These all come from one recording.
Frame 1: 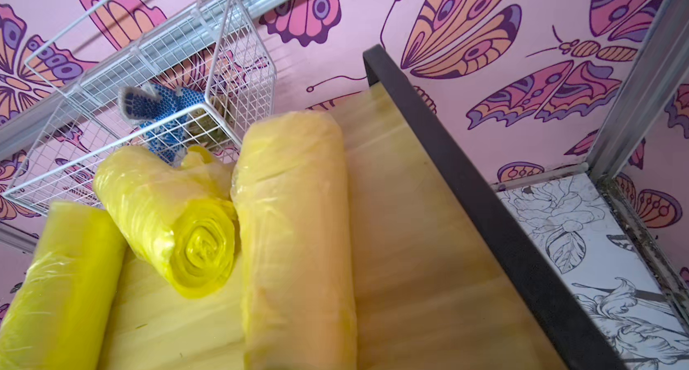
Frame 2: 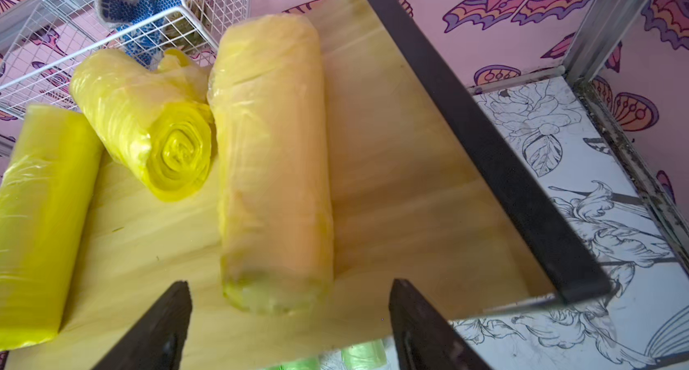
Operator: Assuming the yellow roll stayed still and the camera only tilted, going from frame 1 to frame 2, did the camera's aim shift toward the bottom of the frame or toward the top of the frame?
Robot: toward the bottom of the frame
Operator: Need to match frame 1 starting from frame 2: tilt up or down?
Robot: up
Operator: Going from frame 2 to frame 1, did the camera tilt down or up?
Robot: up
